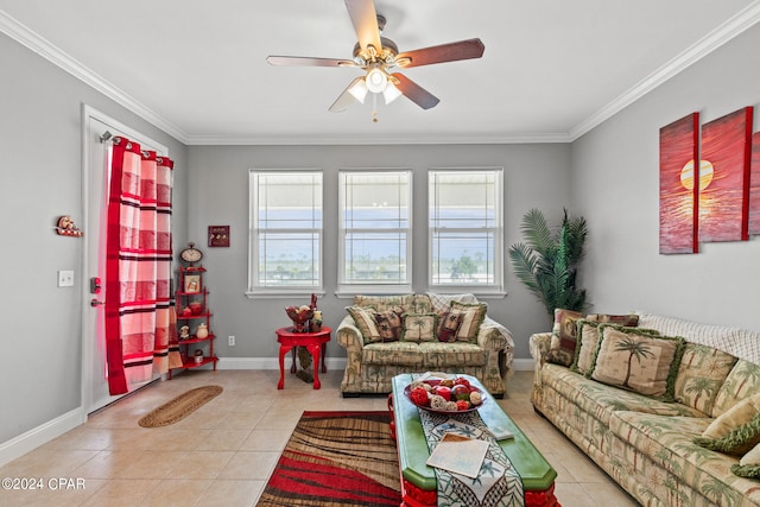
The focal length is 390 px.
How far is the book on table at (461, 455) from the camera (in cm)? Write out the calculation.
Edge pixels: (434, 447), (483, 461)
Physical size: about 22.3 cm
Size in pixels = sqrt((483 - 434)^2 + (461 - 447)^2) = 51 px
Depth = focal length * physical size / size in pixels = 390 * 22.3 / 51 = 170.5 cm
